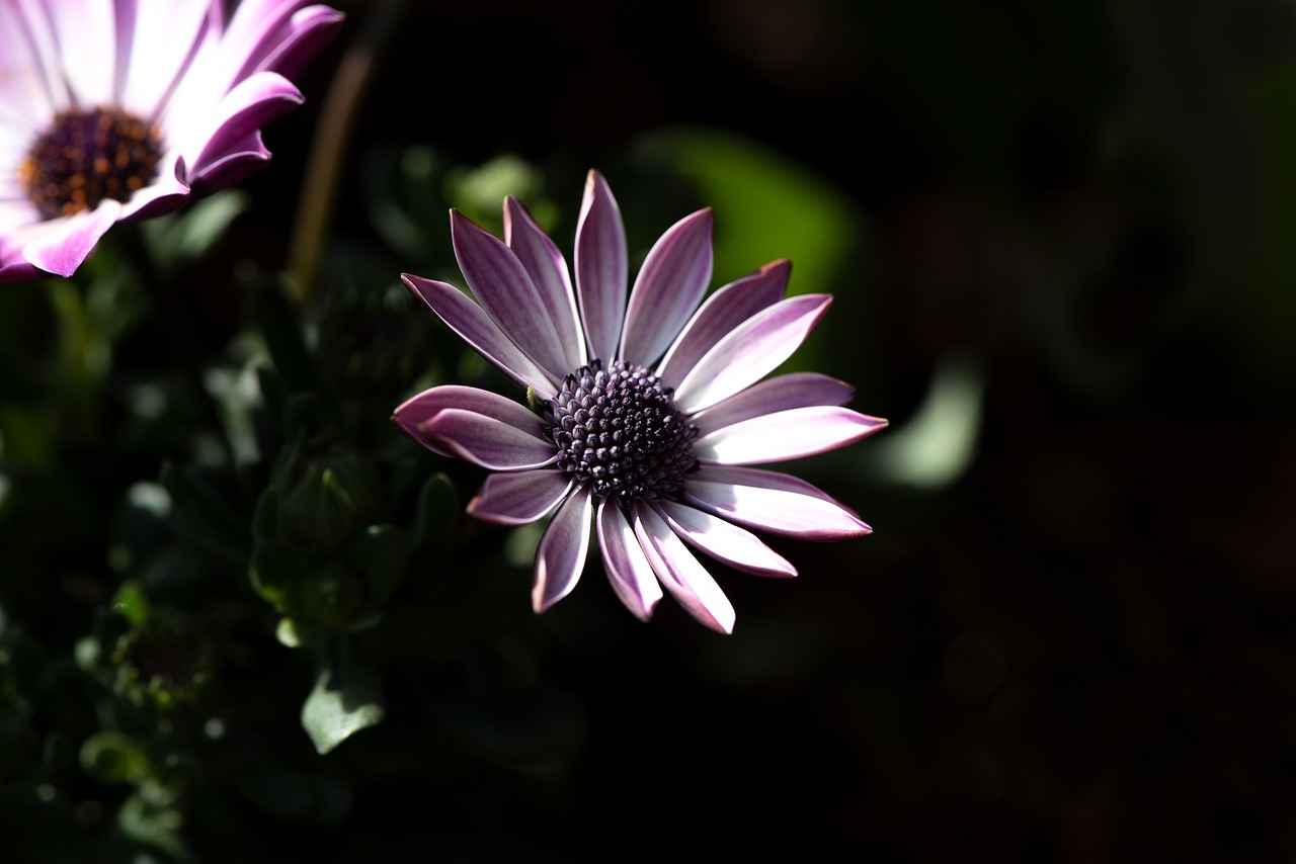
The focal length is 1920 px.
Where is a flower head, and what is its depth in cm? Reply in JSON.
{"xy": [635, 405], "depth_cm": 19.8}
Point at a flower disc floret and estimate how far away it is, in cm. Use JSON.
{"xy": [623, 433], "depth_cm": 19.0}
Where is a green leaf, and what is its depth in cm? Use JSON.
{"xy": [341, 698], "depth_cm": 19.2}
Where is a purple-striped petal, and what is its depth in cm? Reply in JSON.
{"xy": [772, 503], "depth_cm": 18.7}
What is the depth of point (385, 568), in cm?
19.2
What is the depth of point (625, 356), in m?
0.200
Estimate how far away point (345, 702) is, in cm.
19.1
